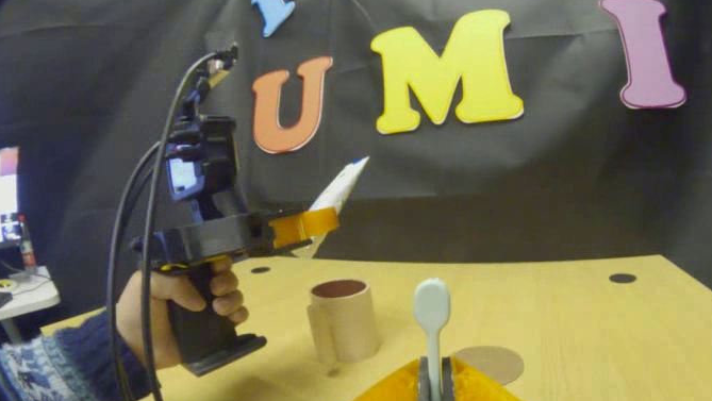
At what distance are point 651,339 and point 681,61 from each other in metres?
0.63

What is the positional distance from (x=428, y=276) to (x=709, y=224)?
2.120ft

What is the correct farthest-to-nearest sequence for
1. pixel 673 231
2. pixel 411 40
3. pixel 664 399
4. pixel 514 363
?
1. pixel 411 40
2. pixel 673 231
3. pixel 514 363
4. pixel 664 399

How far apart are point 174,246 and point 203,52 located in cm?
135.9

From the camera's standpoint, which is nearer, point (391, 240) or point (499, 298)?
point (499, 298)

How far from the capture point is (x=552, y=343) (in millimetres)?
329

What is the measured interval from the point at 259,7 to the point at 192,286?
1.26 meters

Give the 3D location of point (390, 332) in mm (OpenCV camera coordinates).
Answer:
(41, 212, 452)

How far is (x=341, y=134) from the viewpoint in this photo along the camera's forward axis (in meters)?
0.87

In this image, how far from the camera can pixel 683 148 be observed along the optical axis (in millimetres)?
438

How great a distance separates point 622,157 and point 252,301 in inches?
32.04

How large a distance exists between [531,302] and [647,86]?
0.54 m

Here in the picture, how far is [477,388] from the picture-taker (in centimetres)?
10.6

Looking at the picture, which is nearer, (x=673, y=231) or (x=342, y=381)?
(x=342, y=381)

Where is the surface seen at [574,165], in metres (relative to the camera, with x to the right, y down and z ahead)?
(0.432, -0.086, 0.580)

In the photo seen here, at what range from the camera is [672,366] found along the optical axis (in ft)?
0.63

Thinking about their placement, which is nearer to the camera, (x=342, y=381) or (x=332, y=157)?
(x=342, y=381)

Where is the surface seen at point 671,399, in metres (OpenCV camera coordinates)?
(0.260, 0.206, 0.151)

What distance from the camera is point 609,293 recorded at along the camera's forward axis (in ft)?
1.38

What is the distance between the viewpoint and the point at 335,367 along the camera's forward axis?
363 mm

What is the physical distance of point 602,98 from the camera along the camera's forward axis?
0.52m

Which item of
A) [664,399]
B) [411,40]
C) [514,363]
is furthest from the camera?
[411,40]

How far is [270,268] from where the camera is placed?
0.92 meters
